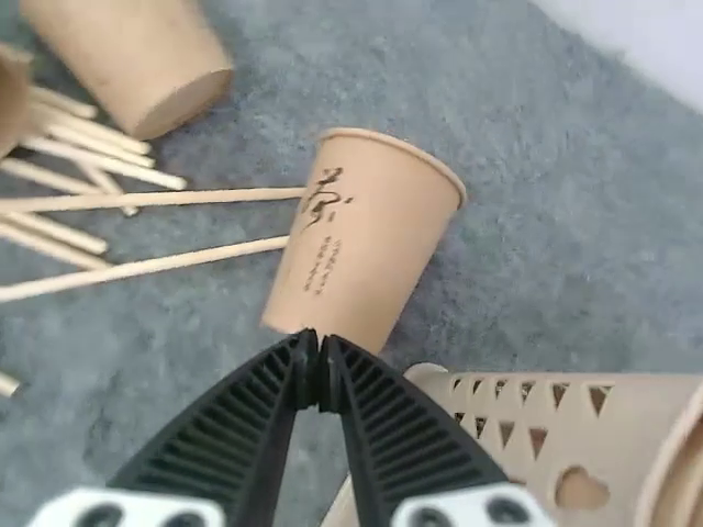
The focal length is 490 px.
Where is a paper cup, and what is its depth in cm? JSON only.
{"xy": [363, 235], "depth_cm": 19.6}
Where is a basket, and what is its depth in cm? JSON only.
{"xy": [527, 422], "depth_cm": 15.2}
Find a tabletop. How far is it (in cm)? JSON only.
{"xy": [571, 220], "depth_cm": 31.1}
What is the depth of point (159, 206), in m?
0.23
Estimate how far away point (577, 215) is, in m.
0.31
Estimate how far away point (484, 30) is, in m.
0.32
